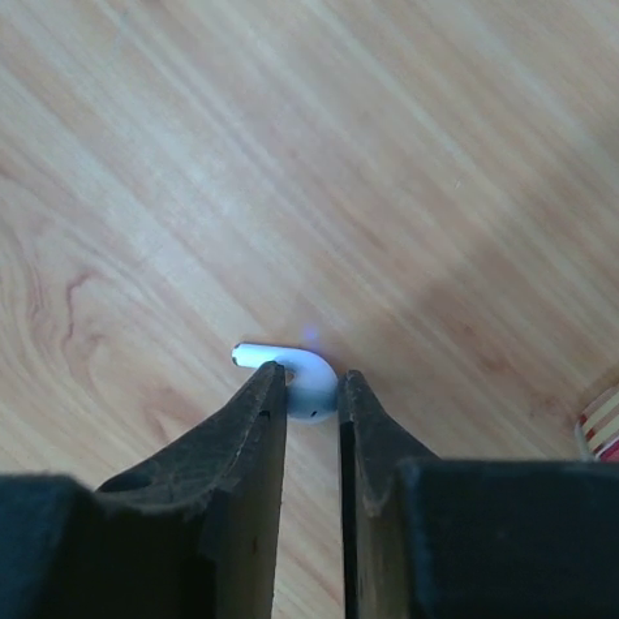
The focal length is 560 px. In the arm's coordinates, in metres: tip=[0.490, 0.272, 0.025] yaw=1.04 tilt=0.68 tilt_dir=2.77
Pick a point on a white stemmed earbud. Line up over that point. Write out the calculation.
White stemmed earbud: at (310, 387)
Going straight down, the gripper lands at: (313, 374)
Gap right in the image: about -0.001 m
Gap up in the image: about -0.003 m
Image right, in the arm's axes = (cos(yaw), sin(yaw)) = (cos(1.04), sin(1.04)) = (0.506, 0.862)
Image up, in the arm's axes = (-sin(yaw), cos(yaw)) = (-0.862, 0.506)
Move = gap right * image right + gap up * image up = -0.001 * (0.506, 0.862) + (-0.003) * (-0.862, 0.506) = (0.002, -0.002) m
Goal = tip + move = (0.490, 0.272) + (0.002, -0.002) = (0.492, 0.270) m
Length of the move = sqrt(0.002^2 + (-0.002)^2) = 0.003 m
Already lined up (within 0.02 m)? 0.003 < 0.02, so yes
